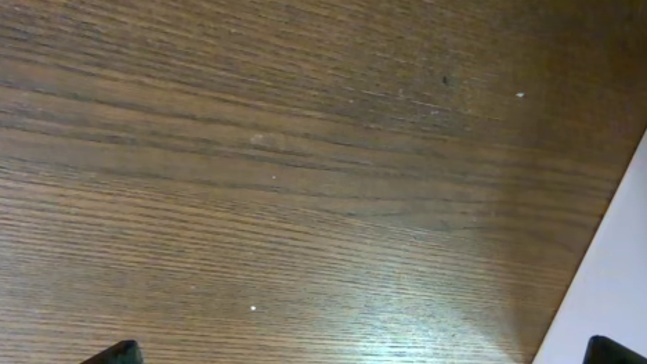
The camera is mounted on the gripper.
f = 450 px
How far does pixel (513, 157) lie from the point of view of this shot? No need to be exact.
around 7 in

What's the depth to pixel (346, 360)? No need to be exact.
around 8 in

Is the separation between pixel (78, 337) and the camera under 4 in? Reply YES or NO.
NO

Looking at this photo, is pixel (28, 0) or pixel (161, 345) farther from where the picture was taken?
pixel (161, 345)

If I'm looking through this camera, how far away is pixel (497, 28)? No need to be exact.
around 6 in

Determine the distance from pixel (161, 345) to pixel (28, 0). No need to be exact.
around 5 in

Need depth of pixel (394, 328) from the camera. No need to be exact.
around 8 in

